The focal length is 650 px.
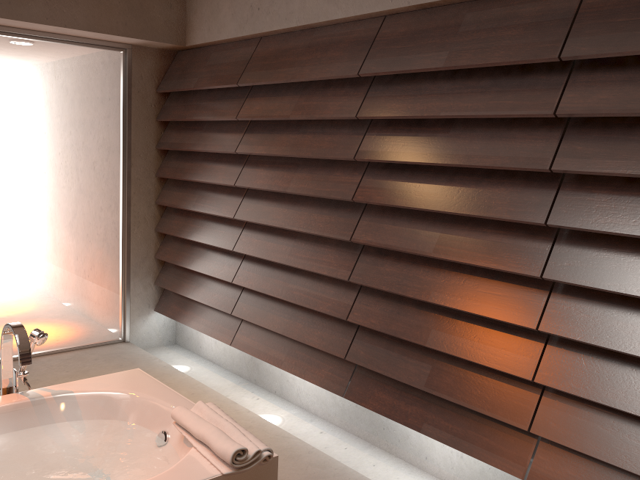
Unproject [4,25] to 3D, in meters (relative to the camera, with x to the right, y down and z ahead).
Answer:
(-1.81, -1.23, 3.71)

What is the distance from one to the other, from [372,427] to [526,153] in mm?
1615

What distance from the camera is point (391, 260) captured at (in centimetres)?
293

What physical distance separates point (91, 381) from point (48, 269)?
1.98m

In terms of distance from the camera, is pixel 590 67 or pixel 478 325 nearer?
pixel 590 67

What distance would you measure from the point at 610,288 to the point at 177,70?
318 cm

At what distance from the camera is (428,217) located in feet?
9.08

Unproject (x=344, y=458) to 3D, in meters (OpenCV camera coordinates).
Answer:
(0.12, 1.03, 3.10)

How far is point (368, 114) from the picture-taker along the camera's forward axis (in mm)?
2890

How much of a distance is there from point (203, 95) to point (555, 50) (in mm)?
2449

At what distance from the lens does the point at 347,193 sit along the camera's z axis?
3038 mm

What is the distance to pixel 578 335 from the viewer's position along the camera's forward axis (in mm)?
2205

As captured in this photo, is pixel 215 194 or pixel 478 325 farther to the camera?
pixel 215 194

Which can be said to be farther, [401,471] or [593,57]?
[401,471]

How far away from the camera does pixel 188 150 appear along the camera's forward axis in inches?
162

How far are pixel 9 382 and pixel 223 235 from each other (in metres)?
1.79

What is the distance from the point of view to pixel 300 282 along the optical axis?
11.2 ft

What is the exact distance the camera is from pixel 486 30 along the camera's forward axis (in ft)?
8.15

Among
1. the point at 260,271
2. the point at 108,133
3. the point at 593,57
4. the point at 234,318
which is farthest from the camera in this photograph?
the point at 108,133

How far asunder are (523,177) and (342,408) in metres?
1.62

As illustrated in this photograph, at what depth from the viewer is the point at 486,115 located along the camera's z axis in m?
2.42

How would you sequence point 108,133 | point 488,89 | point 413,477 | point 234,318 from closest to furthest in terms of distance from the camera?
point 488,89
point 413,477
point 234,318
point 108,133

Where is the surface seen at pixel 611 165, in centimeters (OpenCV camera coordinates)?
(94, -24, 209)
